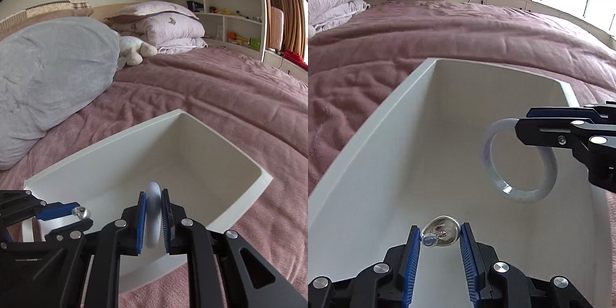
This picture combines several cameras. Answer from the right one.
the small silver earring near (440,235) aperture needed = 0.023 m
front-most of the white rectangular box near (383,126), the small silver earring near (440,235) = the small silver earring
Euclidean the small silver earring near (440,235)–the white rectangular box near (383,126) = 0.096 m
